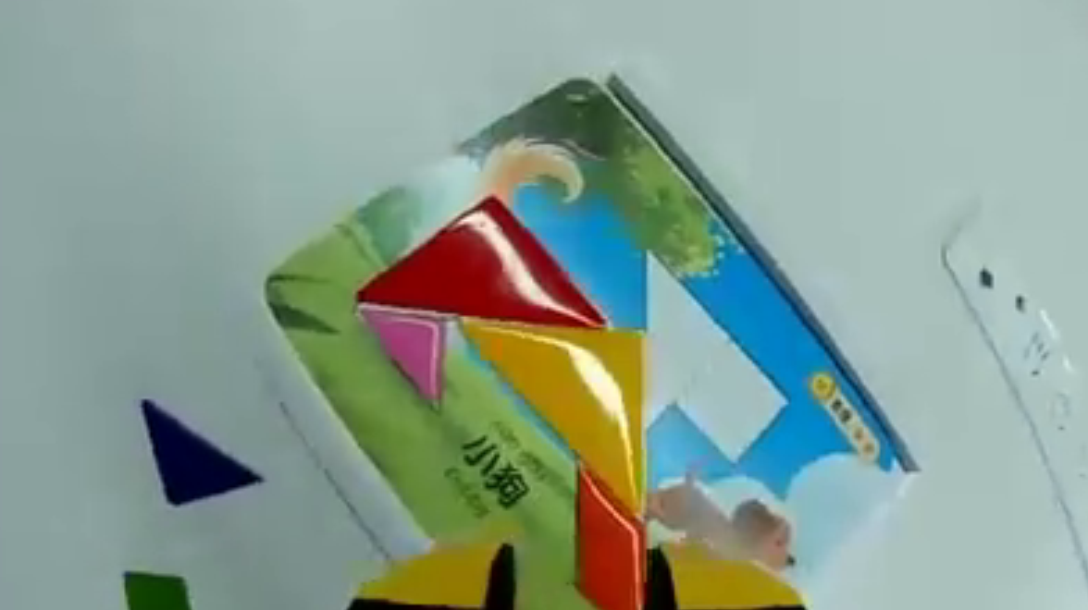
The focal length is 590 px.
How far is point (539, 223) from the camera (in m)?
0.20
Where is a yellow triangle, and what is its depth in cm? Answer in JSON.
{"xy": [578, 375], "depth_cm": 19.1}
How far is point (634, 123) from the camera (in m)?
0.22
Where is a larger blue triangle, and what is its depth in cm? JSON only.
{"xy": [195, 472], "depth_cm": 17.7}
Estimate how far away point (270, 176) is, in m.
0.21
